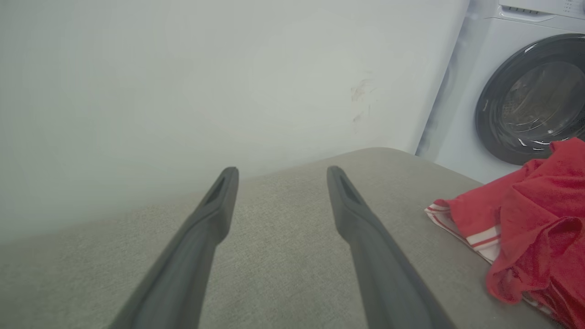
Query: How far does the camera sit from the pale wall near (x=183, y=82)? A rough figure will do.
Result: Looks like 43 centimeters.
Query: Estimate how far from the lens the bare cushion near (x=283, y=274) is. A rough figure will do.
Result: Somewhere near 22 centimeters.
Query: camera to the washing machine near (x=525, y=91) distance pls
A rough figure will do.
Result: It's 78 centimeters away.
